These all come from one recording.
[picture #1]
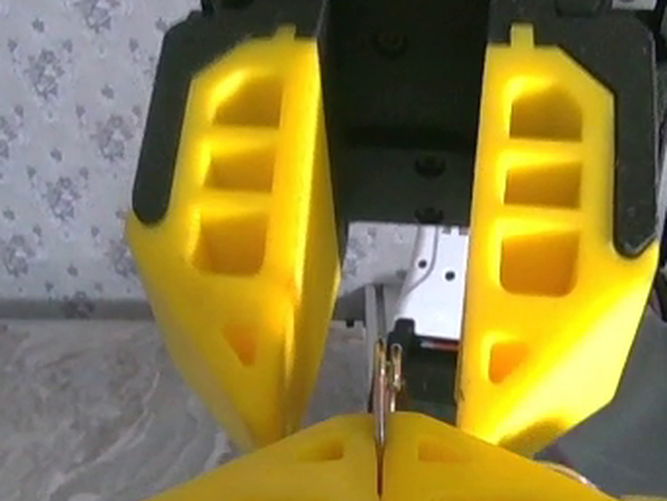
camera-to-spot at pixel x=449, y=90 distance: 15 cm
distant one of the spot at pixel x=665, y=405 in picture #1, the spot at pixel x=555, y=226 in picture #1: the spot at pixel x=665, y=405 in picture #1
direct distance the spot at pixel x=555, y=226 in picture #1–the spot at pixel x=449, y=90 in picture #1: 5 cm
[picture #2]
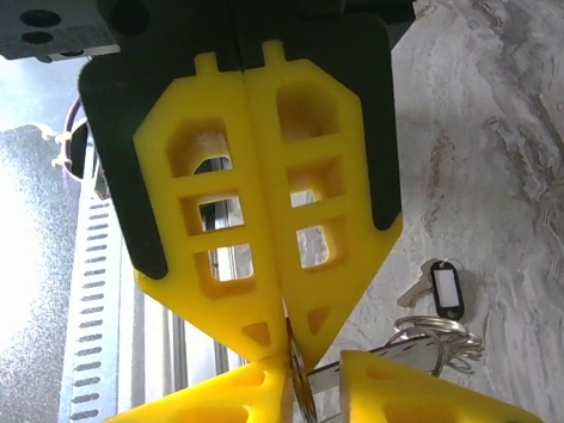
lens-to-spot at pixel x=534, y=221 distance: 39 cm
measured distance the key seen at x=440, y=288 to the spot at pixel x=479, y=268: 4 cm
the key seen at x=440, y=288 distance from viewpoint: 36 cm
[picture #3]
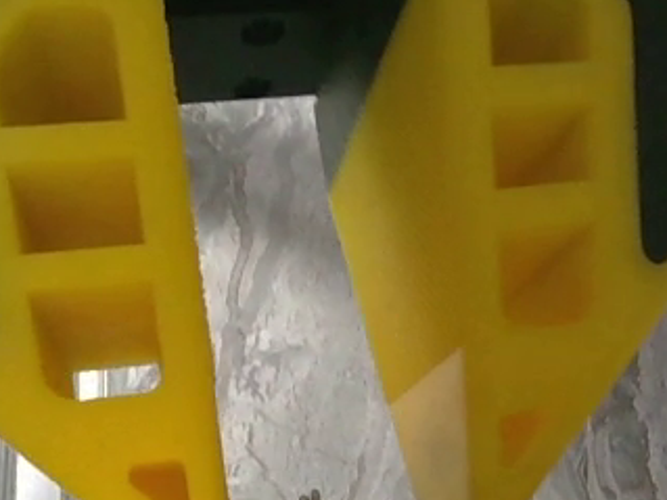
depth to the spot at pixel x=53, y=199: 8 cm
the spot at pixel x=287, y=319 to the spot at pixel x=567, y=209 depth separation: 38 cm
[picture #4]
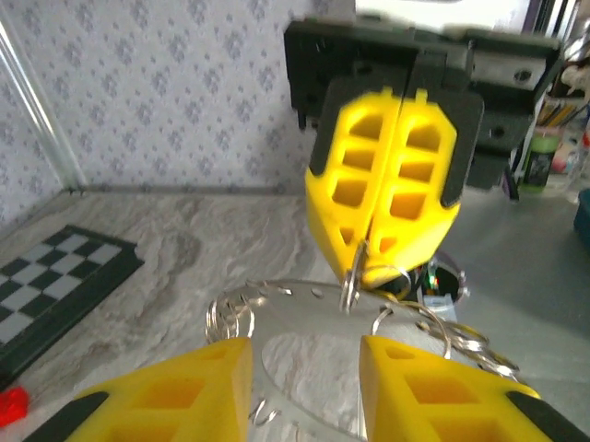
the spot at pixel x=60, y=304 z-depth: 51 cm
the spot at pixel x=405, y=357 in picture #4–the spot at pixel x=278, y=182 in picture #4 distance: 79 cm
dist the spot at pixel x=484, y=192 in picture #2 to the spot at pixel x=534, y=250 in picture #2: 7 cm
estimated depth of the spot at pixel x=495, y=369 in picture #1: 10 cm
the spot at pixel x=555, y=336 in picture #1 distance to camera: 10 cm
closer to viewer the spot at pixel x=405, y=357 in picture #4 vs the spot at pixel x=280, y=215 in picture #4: the spot at pixel x=405, y=357 in picture #4
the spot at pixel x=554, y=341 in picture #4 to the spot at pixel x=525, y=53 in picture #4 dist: 46 cm
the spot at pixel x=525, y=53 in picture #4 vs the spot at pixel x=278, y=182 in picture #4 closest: the spot at pixel x=525, y=53 in picture #4
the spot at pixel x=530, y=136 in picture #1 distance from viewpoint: 12 cm
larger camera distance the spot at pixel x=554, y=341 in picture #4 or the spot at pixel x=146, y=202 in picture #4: the spot at pixel x=146, y=202 in picture #4
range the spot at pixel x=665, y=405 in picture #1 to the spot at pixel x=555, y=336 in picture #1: 60 cm
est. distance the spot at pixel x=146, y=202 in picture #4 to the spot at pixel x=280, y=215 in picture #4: 31 cm
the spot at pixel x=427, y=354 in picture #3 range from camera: 9 cm
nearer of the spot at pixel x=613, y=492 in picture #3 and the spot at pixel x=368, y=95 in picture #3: the spot at pixel x=368, y=95 in picture #3
